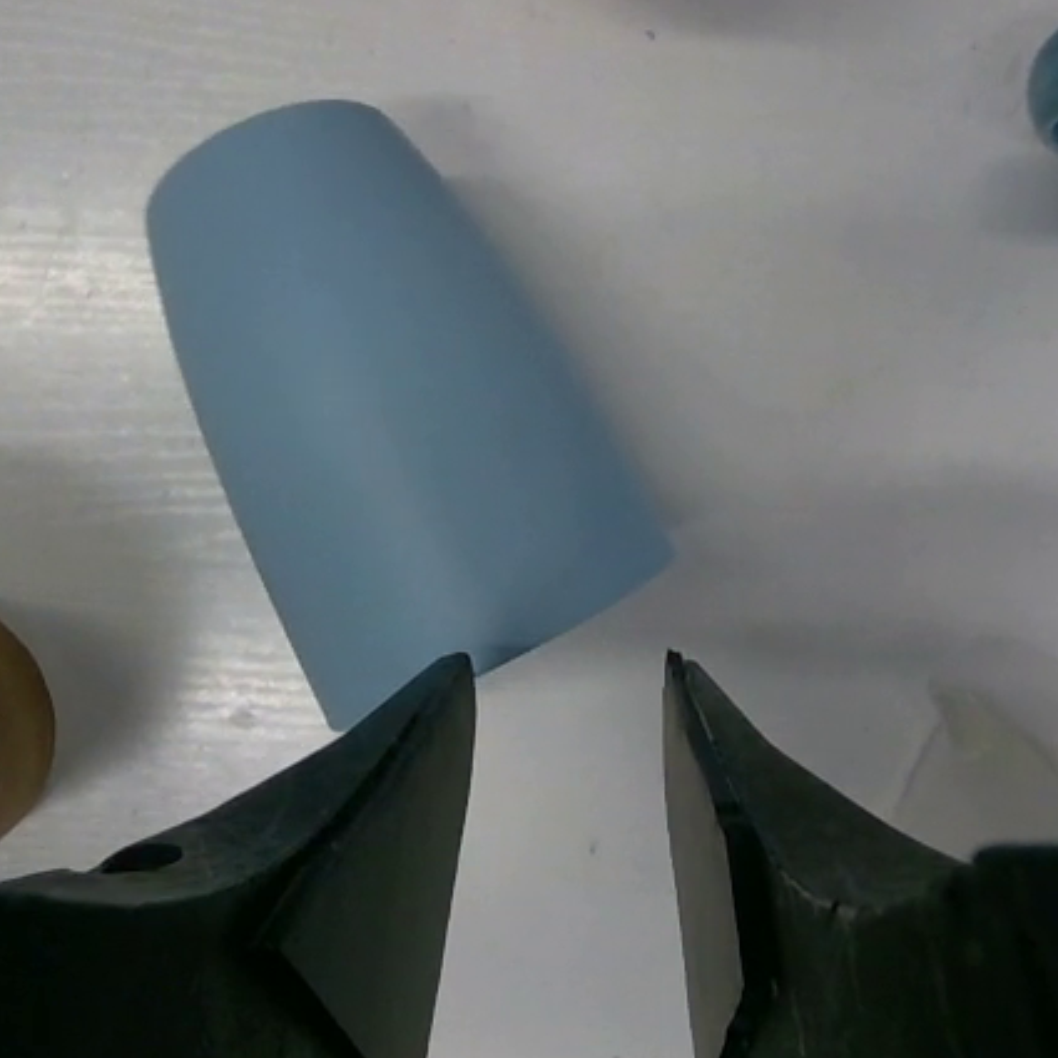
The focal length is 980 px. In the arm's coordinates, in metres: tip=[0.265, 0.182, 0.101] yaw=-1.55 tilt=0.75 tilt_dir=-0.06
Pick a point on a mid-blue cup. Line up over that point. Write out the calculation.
Mid-blue cup: pixel (394, 394)
Where the gripper would land: (563, 660)
Error right in the picture ~ -0.027 m
Error up in the picture ~ 0.045 m
Picture right, in the arm's axes = (cos(yaw), sin(yaw)) = (cos(-1.55), sin(-1.55)) = (0.021, -1.000)
Picture up, in the arm's axes = (-sin(yaw), cos(yaw)) = (1.000, 0.021)
Move = error right * picture right + error up * picture up = -0.027 * (0.021, -1.000) + 0.045 * (1.000, 0.021) = (0.044, 0.028) m
New position = tip + move = (0.265, 0.182) + (0.044, 0.028) = (0.309, 0.210) m
Distance to move = sqrt(0.044**2 + 0.028**2) = 0.052 m
Lined up before the move (within 0.02 m)? 0.052 >= 0.02, so no
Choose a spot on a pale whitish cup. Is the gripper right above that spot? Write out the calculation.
Pale whitish cup: pixel (1029, 755)
Where the gripper would land: (563, 660)
Error right in the picture ~ 0.127 m
Error up in the picture ~ -0.048 m
Picture right, in the arm's axes = (cos(yaw), sin(yaw)) = (cos(-1.55), sin(-1.55)) = (0.021, -1.000)
Picture up, in the arm's axes = (-sin(yaw), cos(yaw)) = (1.000, 0.021)
Move = error right * picture right + error up * picture up = 0.127 * (0.021, -1.000) + (-0.048) * (1.000, 0.021) = (-0.045, -0.128) m
New position = tip + move = (0.265, 0.182) + (-0.045, -0.128) = (0.220, 0.054) m
Distance to move = sqrt((-0.045)**2 + (-0.128)**2) = 0.136 m
Lined up (within 0.02 m)? 0.136 >= 0.02, so no
